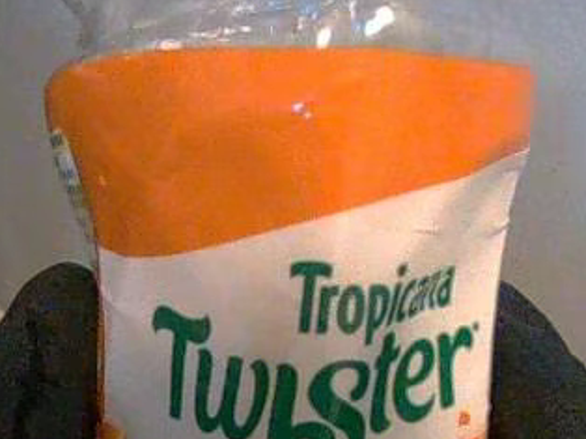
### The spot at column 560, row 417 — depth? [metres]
~0.068 metres

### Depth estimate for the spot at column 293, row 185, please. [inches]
~2.3 inches

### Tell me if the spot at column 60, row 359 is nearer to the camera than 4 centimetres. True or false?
false

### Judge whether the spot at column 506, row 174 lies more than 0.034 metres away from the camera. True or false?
true

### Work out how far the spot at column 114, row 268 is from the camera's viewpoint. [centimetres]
~6.5 centimetres

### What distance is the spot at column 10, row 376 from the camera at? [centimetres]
~6.5 centimetres

